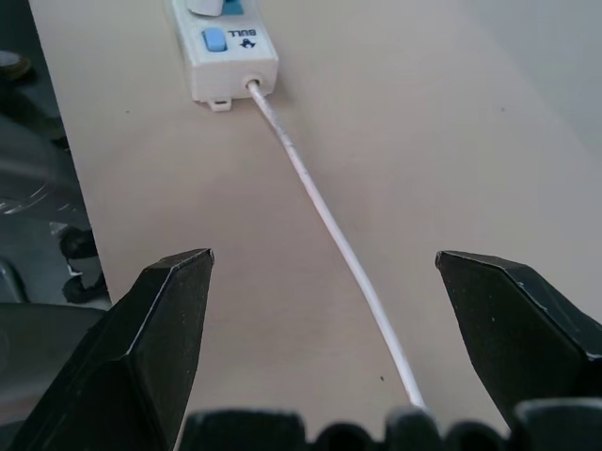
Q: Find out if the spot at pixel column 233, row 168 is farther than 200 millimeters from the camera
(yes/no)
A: yes
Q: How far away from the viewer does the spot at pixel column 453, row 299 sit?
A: about 96 millimeters
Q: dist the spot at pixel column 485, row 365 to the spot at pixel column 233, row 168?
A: about 192 millimeters
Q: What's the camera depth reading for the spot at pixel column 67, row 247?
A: about 662 millimeters
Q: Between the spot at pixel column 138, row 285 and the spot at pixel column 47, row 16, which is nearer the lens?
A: the spot at pixel column 138, row 285
